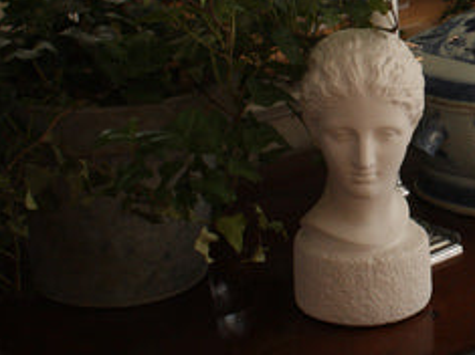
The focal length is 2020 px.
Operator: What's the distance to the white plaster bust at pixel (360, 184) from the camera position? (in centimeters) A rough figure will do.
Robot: Roughly 209 centimeters from the viewpoint.
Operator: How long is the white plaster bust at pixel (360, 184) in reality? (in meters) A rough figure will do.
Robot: 0.31 meters.
